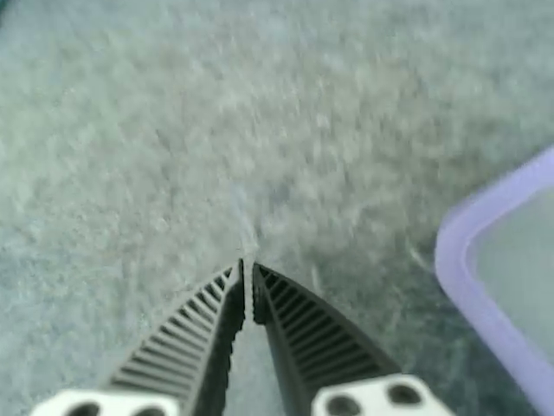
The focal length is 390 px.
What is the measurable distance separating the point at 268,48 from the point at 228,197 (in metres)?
0.092

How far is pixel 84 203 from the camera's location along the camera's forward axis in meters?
0.198

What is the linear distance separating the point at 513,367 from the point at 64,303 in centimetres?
18.3

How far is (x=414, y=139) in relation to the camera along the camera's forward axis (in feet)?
0.587

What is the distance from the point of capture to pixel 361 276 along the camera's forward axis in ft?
0.519

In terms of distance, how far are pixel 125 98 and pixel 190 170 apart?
0.067 m

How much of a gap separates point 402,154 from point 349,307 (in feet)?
0.238

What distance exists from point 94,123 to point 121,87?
2.6 centimetres

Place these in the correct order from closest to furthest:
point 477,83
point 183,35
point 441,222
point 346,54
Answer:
point 441,222
point 477,83
point 346,54
point 183,35

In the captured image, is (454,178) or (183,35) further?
(183,35)

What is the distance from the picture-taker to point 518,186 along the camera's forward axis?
0.528 feet

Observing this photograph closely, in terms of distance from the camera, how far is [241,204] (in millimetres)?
181

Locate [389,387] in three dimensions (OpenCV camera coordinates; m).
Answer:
(0.022, 0.034, 0.075)

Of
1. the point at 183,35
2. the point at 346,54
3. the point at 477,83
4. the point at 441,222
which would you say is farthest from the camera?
the point at 183,35

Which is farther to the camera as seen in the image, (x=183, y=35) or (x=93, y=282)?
(x=183, y=35)

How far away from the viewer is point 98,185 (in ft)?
0.658

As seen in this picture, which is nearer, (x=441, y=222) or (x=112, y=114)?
(x=441, y=222)

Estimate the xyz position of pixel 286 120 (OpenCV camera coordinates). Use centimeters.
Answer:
(0.6, -4.4, 19.6)

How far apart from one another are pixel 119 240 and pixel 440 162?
150mm

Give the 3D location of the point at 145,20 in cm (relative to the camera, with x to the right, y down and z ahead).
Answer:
(-8.2, -11.9, 24.8)

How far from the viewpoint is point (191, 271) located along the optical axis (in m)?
0.172

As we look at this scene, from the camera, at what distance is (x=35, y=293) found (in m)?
0.182

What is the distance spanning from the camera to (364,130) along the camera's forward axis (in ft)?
0.608
